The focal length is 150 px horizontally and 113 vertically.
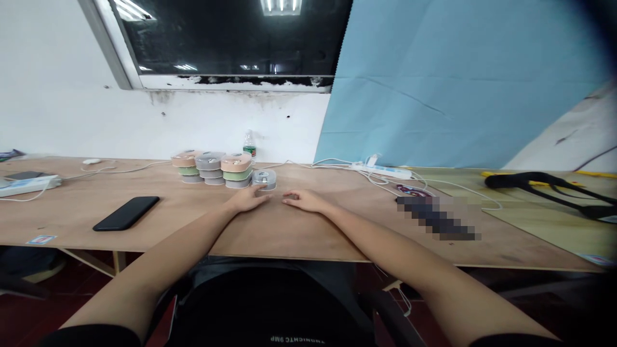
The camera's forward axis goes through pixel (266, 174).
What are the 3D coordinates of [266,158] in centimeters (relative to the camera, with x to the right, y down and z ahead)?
(-0.1, -11.1, 79.8)

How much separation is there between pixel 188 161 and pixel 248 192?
0.299 metres

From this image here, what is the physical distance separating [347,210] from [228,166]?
1.247 ft

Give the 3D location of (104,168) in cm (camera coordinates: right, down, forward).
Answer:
(-74.6, -3.3, 70.6)

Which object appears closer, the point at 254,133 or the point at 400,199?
the point at 400,199

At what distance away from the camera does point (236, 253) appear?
321 mm

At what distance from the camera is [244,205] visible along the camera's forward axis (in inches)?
15.41

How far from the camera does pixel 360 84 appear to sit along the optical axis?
1.947 feet

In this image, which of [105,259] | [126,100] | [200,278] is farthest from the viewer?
[126,100]

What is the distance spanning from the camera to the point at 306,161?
804 millimetres

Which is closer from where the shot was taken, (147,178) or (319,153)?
(147,178)

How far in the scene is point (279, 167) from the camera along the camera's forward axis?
0.752m

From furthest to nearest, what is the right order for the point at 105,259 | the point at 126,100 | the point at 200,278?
the point at 126,100 → the point at 105,259 → the point at 200,278

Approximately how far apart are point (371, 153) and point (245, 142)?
0.633m

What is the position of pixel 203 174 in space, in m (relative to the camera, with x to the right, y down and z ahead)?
(-0.231, 0.002, 0.562)

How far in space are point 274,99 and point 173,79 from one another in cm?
44.1

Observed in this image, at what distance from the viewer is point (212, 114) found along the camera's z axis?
68.0 centimetres

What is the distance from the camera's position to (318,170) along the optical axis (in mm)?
728

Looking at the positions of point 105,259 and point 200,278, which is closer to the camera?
point 200,278

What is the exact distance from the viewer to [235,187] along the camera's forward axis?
566 mm

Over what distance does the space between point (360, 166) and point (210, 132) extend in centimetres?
76.3

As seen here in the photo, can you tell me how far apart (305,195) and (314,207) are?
0.048 metres

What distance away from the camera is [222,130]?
2.400 ft
